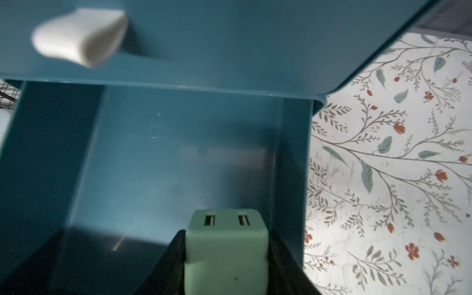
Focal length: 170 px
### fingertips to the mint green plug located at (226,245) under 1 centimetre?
no

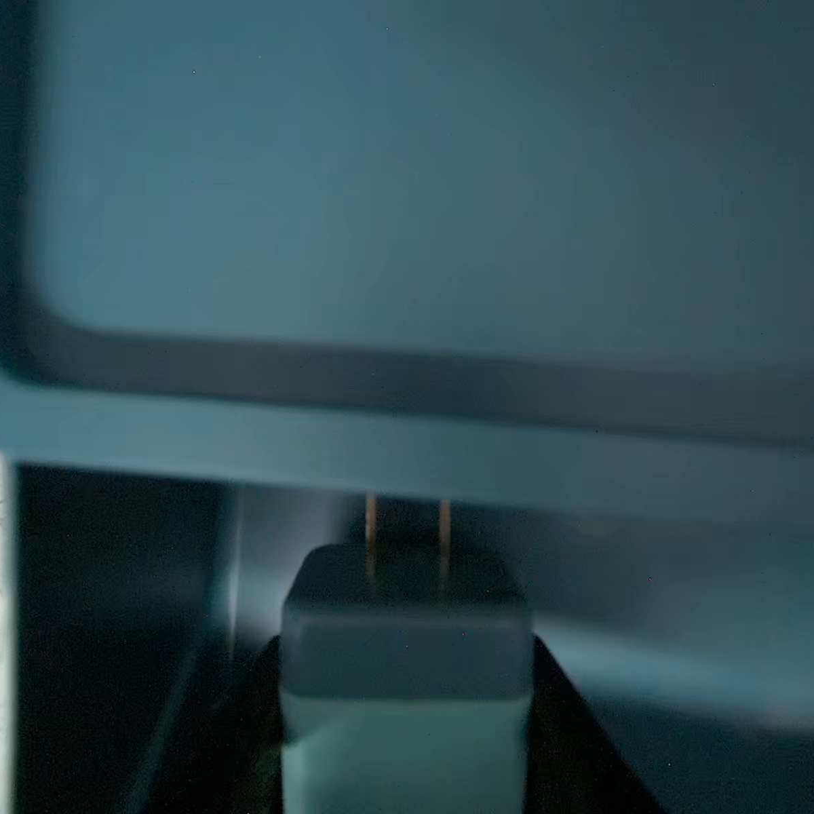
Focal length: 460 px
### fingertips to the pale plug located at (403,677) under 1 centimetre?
no

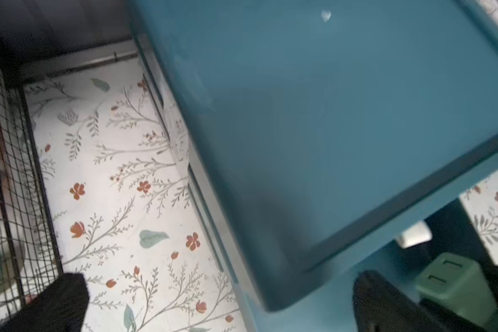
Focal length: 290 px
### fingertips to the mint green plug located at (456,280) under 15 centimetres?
no

